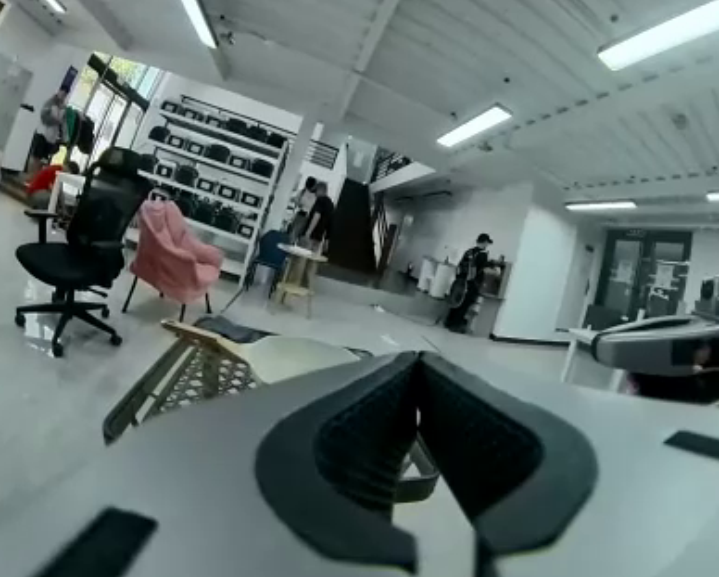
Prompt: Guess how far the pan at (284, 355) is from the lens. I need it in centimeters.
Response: 81.5

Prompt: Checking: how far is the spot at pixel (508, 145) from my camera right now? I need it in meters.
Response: 2.864

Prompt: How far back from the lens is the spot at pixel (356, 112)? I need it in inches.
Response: 145.4

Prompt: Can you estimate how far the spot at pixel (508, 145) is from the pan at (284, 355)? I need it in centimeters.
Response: 349.8

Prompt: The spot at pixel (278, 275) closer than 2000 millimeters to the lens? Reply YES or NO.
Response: NO.

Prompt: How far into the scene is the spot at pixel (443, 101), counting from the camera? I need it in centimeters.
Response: 264.6

